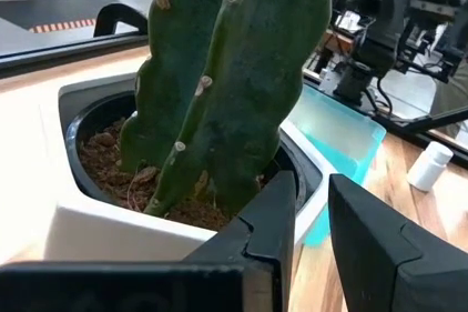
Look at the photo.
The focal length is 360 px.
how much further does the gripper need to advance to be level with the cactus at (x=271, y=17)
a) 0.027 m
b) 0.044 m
b
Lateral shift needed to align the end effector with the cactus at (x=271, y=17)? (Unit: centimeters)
Left: 1.4 cm
